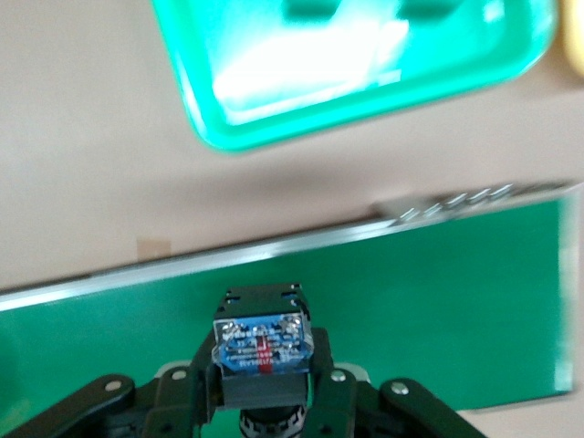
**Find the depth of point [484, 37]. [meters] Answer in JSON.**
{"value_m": 0.255}

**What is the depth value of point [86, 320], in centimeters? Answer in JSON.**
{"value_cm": 23.9}

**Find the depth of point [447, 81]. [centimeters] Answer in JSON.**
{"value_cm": 24.8}

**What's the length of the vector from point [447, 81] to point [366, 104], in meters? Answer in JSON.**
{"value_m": 0.059}

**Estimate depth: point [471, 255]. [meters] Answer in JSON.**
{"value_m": 0.227}

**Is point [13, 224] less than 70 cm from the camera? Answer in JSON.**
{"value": true}

